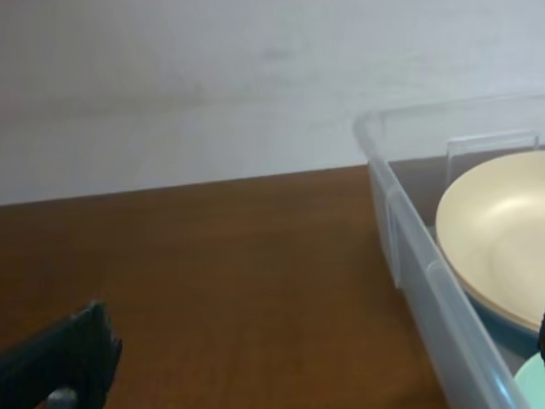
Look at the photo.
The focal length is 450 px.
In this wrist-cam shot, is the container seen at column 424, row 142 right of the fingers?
Yes.
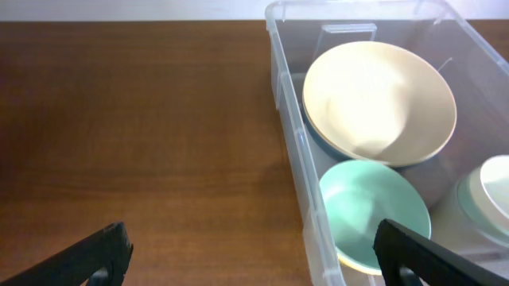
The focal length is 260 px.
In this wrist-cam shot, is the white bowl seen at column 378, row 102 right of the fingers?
Yes.
